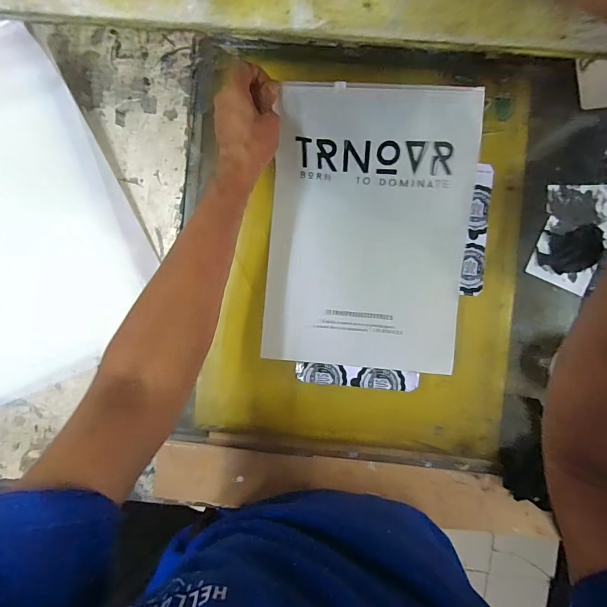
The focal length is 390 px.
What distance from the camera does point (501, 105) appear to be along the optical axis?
1.778ft

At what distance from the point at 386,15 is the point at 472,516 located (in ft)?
1.885

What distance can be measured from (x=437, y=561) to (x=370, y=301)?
29.2cm

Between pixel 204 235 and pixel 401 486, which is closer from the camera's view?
pixel 204 235

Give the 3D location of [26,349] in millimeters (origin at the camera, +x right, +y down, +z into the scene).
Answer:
(-373, 62, 526)

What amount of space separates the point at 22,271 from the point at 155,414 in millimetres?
346

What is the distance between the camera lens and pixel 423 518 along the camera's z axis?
1.328 ft

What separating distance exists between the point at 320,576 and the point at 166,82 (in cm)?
56.7

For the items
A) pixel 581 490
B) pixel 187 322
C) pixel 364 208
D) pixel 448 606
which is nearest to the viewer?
pixel 581 490

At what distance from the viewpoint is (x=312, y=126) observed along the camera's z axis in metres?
0.461

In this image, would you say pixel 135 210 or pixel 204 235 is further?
pixel 135 210

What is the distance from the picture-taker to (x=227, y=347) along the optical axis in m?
0.558

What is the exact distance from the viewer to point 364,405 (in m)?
0.544

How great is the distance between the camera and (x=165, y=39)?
509mm

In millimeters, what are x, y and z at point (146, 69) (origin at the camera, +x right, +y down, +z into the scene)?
(-206, -306, 513)

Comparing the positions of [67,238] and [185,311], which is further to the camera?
[67,238]

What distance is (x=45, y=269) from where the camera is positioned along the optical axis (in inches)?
20.61

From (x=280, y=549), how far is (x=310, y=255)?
32.8 centimetres

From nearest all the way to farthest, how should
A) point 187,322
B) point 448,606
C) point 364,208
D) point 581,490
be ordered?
1. point 581,490
2. point 448,606
3. point 187,322
4. point 364,208

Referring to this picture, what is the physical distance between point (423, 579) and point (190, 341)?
0.258 m

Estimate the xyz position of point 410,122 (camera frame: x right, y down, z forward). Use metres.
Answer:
(0.123, -0.208, 0.449)

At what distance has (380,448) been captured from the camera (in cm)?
52.9

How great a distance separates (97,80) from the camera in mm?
513
